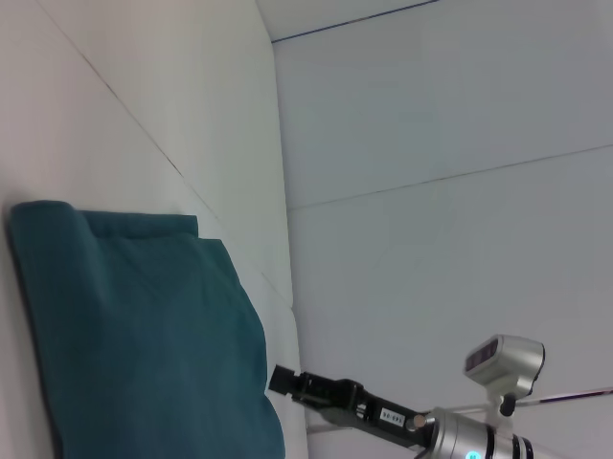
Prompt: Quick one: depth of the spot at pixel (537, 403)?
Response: The camera sees the spot at pixel (537, 403) at a depth of 80.6cm.

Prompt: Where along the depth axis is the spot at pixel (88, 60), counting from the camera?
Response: The camera is separated from the spot at pixel (88, 60) by 42.6cm.

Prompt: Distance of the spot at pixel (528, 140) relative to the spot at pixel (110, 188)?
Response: Measured in 3D, the distance from the spot at pixel (110, 188) to the spot at pixel (528, 140) is 75.0cm.

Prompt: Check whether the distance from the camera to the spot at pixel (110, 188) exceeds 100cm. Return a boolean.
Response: false

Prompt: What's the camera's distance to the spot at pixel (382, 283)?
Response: The spot at pixel (382, 283) sits 94.4cm from the camera.

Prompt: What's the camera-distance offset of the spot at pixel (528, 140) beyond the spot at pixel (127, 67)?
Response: From the camera, the spot at pixel (528, 140) is more distant than the spot at pixel (127, 67) by 46.9cm.

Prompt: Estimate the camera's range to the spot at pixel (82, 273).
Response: The depth at the spot at pixel (82, 273) is 31.2cm.

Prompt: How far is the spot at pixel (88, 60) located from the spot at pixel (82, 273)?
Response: The spot at pixel (88, 60) and the spot at pixel (82, 273) sit about 19.0cm from each other.

